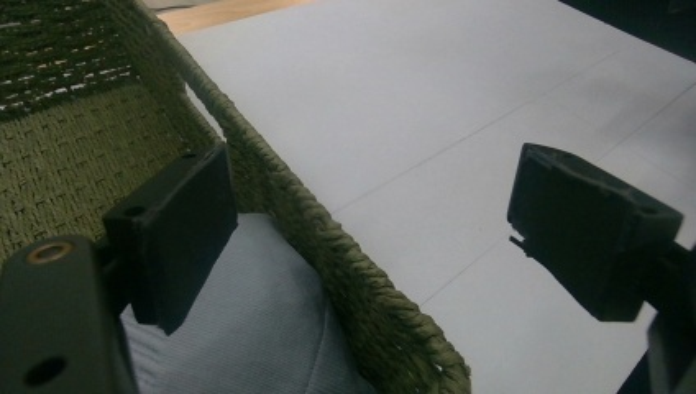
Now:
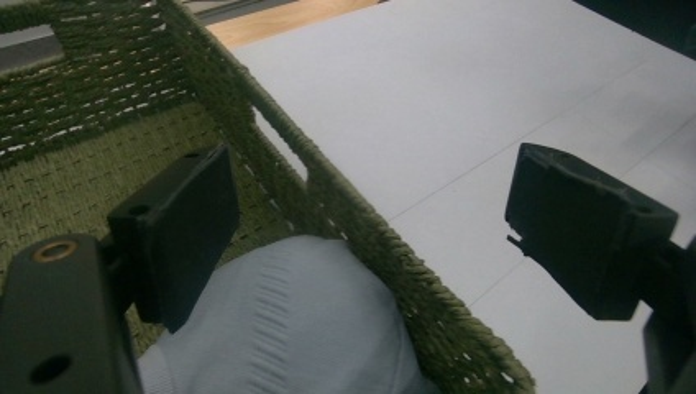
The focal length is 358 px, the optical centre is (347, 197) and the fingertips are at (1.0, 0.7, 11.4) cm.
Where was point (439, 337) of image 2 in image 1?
[366, 322]
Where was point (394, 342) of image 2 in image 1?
[314, 330]
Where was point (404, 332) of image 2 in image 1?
[330, 319]
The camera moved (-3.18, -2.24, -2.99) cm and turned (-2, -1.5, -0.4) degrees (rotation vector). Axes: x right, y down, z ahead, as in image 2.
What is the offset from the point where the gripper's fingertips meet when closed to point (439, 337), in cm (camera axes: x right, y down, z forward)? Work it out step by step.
Match in image 1: (366, 322)
Lens distortion: small
Without the rotation = (366, 322) rotated by (2, 1.5, 0.4) degrees = (374, 309)
Disparity in x = 374 - 439 = -65 px
Pixels from centre = 374 - 347 = 27 px
Depth = (focal length * move right - pixels from centre * move ahead) / disparity = (358 * (-3.18) - 27 * (-2.99)) / (-65) = (-1138.44 - (-80.73)) / (-65) = -1057.71 / (-65) = 16.3 cm
Right of the camera = (x - centre x) * depth / focal length = (439 - 347) * 16.3 / 358 = 4.2 cm
Down from the camera = (y - centre y) * depth / focal length = (337 - 197) * 16.3 / 358 = 6.4 cm
Offset = (right, down, depth) - fingertips = (4.2, 6.4, 16.3) - (1.0, 0.7, 11.4) = (3.2, 5.7, 4.9) cm
Between the fingers? no
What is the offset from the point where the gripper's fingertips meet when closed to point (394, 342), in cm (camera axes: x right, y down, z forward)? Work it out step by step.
Match in image 1: (314, 330)
Lens distortion: small
Without the rotation = (314, 330) rotated by (2, 1.5, 0.4) degrees = (323, 315)
Disparity in x = 323 - 394 = -71 px
Pixels from centre = 323 - 347 = -24 px
Depth = (focal length * move right - pixels from centre * move ahead) / disparity = (358 * (-3.18) - (-24) * (-2.99)) / (-71) = (-1138.44 - 71.76) / (-71) = -1210.2 / (-71) = 17.0 cm
Right of the camera = (x - centre x) * depth / focal length = (394 - 347) * 17.0 / 358 = 2.2 cm
Down from the camera = (y - centre y) * depth / focal length = (342 - 197) * 17.0 / 358 = 6.9 cm
Offset = (right, down, depth) - fingertips = (2.2, 6.9, 17.0) - (1.0, 0.7, 11.4) = (1.2, 6.2, 5.6) cm
Between the fingers? no
